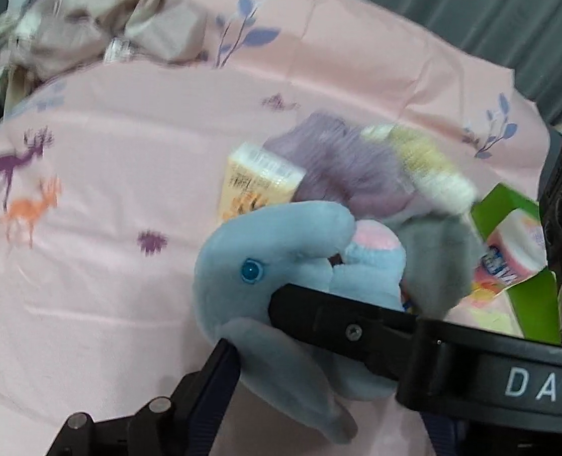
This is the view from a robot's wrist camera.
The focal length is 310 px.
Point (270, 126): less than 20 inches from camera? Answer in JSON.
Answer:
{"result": true}
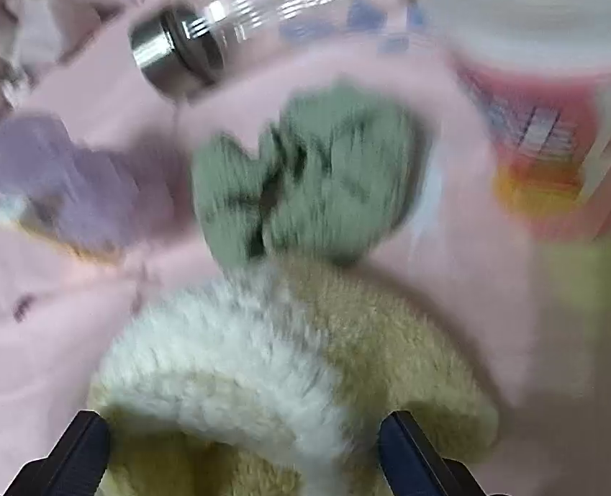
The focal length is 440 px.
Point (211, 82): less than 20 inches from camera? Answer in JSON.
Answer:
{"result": true}
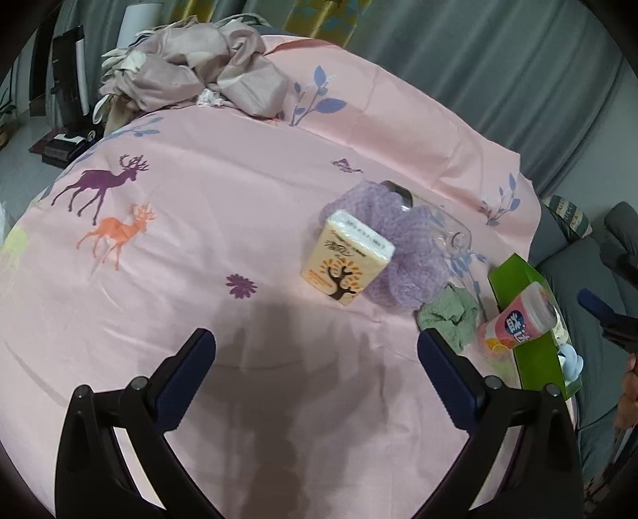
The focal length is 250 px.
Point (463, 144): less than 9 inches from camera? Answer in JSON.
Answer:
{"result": false}
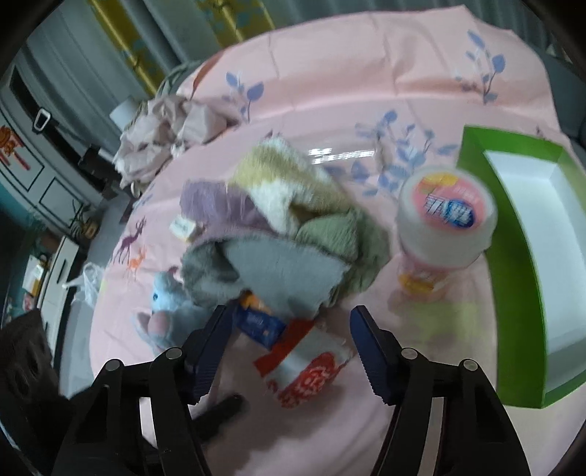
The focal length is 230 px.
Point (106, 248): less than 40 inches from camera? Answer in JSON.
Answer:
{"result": false}
